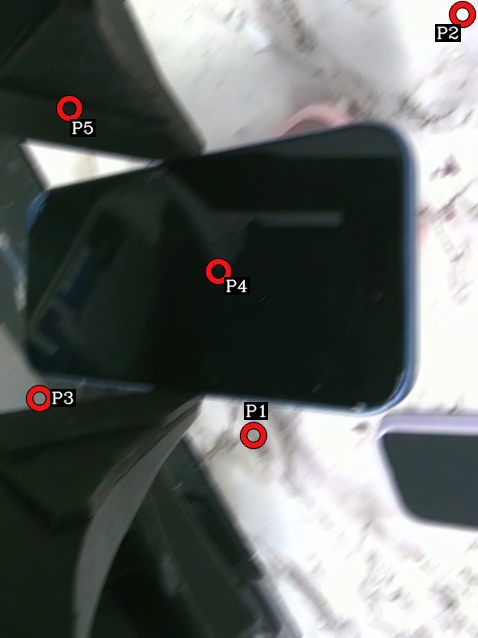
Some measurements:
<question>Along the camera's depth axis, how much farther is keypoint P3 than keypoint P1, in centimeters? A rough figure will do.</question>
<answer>10 cm</answer>
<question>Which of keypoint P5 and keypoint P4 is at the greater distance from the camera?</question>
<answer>Keypoint P4</answer>
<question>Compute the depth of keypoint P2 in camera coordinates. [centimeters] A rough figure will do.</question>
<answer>15 cm</answer>
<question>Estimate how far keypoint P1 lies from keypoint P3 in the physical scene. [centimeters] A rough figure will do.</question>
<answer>21 cm</answer>
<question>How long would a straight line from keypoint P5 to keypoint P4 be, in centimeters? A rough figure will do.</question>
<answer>6 cm</answer>
